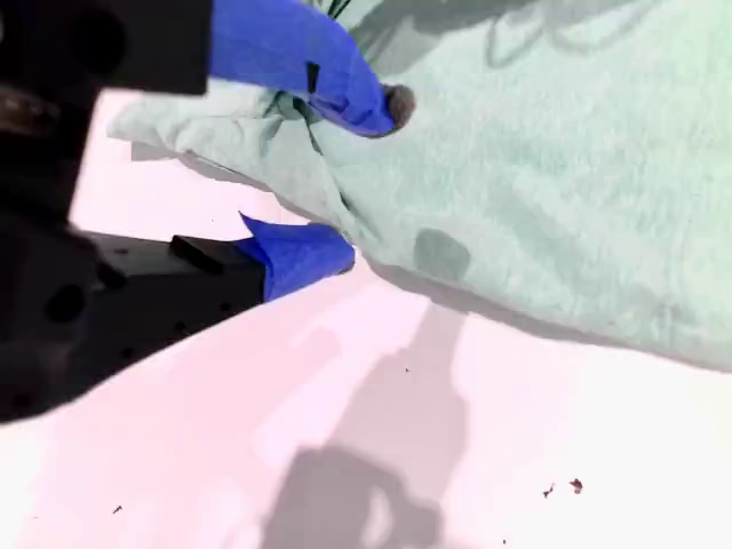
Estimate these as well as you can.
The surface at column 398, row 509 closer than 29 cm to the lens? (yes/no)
Yes.
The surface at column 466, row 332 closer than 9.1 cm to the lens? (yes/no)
No.
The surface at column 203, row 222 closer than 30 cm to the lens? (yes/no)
Yes.
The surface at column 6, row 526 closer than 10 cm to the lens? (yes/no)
No.
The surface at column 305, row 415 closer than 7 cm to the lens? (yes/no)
No.
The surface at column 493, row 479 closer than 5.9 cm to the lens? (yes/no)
No.
